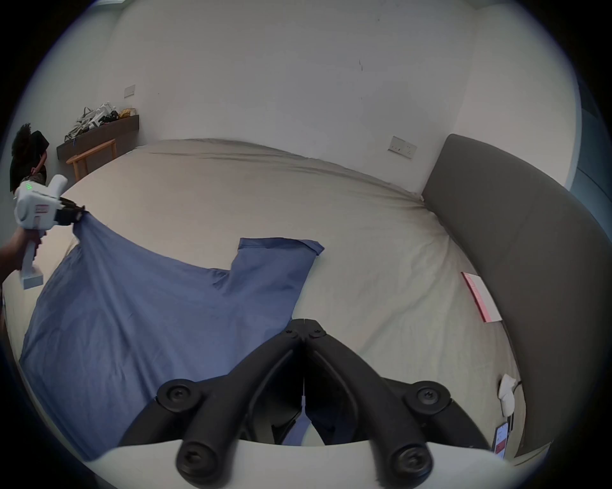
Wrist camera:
Q1. Say which is nearer to the lens: the point at column 180, row 220 or the point at column 408, row 128.
A1. the point at column 180, row 220

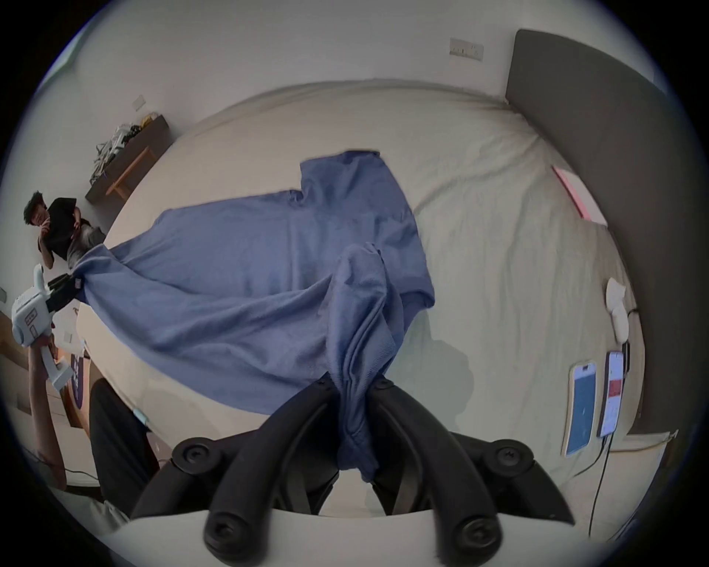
Q2. Say which is nearer to the lens: the point at column 270, row 255 or the point at column 258, row 148.
A2. the point at column 270, row 255

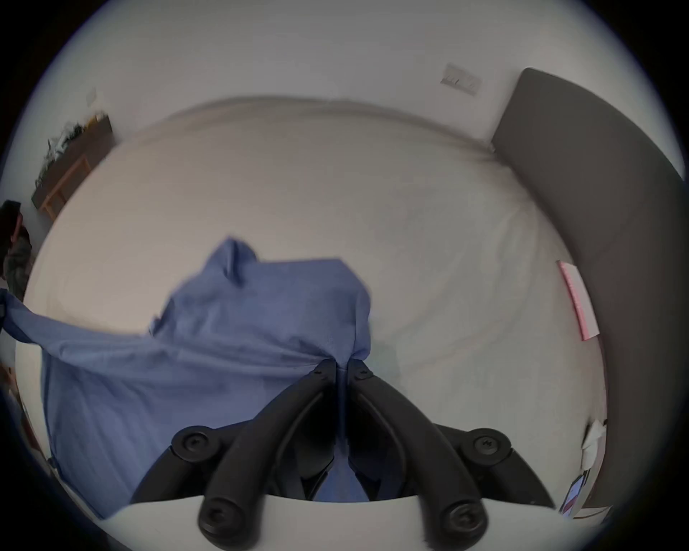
Q3. Say which is nearer to the lens: the point at column 384, row 112 or the point at column 441, row 372.
A3. the point at column 441, row 372

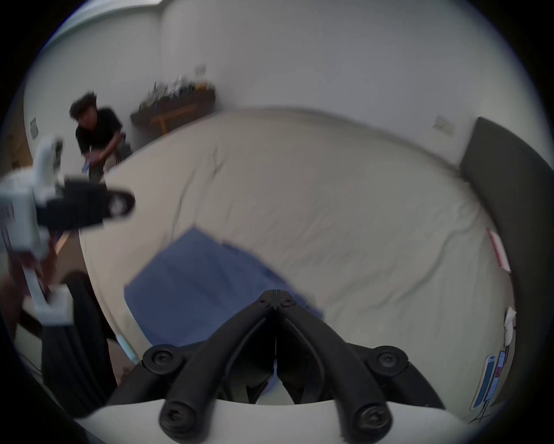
Q4. Say which is nearer to the lens: the point at column 277, row 82 or the point at column 329, row 238.
A4. the point at column 329, row 238

